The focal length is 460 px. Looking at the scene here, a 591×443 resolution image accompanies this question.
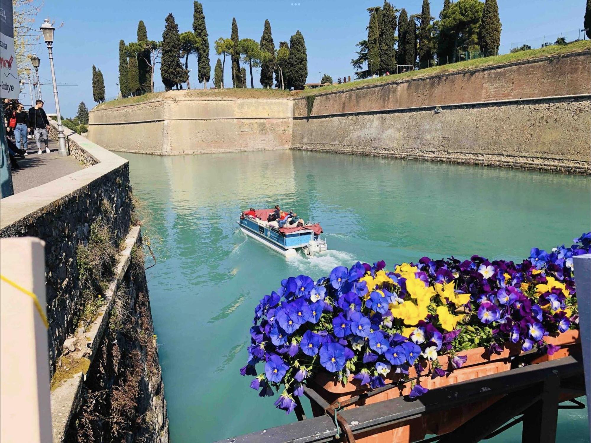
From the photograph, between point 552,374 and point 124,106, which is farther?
point 124,106

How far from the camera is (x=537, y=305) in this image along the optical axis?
6.77 ft

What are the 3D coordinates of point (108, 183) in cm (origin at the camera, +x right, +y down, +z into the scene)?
(-188, -38, 463)

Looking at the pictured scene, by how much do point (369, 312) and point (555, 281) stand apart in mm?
1017

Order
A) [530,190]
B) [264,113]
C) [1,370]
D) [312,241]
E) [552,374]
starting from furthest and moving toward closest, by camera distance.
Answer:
1. [264,113]
2. [530,190]
3. [312,241]
4. [552,374]
5. [1,370]

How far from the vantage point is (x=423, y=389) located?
5.89 ft

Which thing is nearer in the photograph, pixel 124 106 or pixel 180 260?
pixel 180 260

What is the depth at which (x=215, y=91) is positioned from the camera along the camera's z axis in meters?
38.9

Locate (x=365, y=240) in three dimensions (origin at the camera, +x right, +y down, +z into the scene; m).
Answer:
(1.97, 0.52, 12.91)

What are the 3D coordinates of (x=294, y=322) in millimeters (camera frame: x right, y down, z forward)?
(-6, 390, 1778)

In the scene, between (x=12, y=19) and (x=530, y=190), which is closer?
(x=12, y=19)

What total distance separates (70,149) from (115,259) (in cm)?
938

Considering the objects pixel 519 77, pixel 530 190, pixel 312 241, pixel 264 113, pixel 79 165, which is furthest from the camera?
pixel 264 113

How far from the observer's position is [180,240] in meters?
13.8

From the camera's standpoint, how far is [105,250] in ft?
12.7

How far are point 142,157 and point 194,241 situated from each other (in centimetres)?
2550

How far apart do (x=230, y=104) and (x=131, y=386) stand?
3706cm

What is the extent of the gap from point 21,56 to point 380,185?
544 inches

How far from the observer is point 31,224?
94.5 inches

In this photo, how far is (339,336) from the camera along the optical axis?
177 cm

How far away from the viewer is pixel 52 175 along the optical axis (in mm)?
7642

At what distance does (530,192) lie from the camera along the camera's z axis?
16.2 meters

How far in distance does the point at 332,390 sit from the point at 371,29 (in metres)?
38.6
